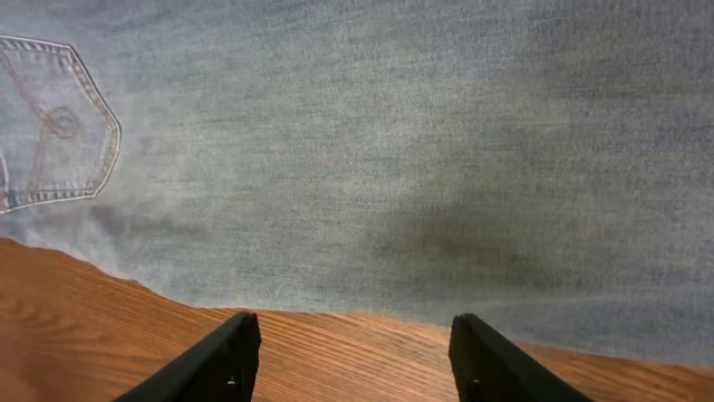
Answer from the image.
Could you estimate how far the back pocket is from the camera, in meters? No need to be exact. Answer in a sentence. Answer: The depth of the back pocket is 0.29 m.
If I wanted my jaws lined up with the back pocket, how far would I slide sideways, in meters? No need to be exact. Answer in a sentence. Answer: The lateral move that lines the hand up with the back pocket is 0.24 m left.
